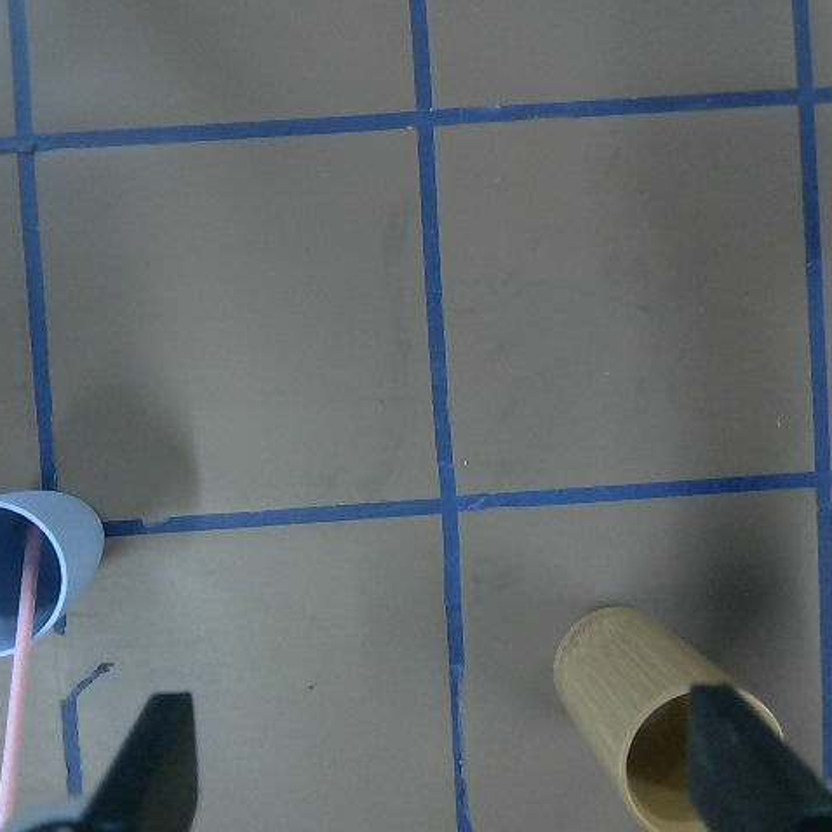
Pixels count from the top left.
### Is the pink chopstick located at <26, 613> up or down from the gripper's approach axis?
down

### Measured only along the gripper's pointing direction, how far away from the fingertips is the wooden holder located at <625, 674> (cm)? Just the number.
25.0

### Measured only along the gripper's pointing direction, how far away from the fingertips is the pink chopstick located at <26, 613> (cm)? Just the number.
24.8

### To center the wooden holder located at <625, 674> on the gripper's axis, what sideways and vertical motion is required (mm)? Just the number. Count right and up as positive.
(+117, -105)

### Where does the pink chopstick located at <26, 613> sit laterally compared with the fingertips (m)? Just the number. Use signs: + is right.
-0.192

